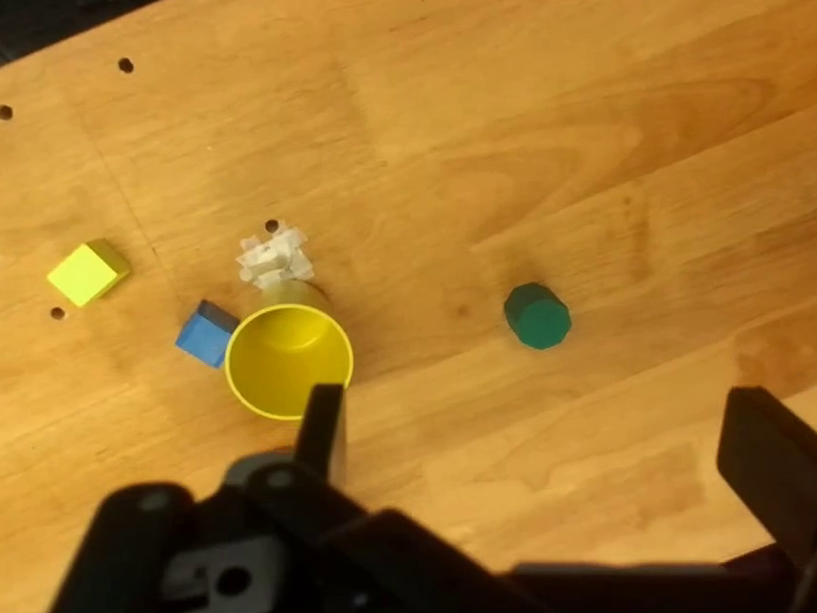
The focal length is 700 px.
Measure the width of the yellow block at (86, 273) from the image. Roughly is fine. approximately 43 millimetres
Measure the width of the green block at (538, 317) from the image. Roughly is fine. approximately 52 millimetres
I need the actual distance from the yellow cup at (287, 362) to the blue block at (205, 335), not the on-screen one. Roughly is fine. approximately 60 millimetres
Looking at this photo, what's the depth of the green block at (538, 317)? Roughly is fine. approximately 486 millimetres
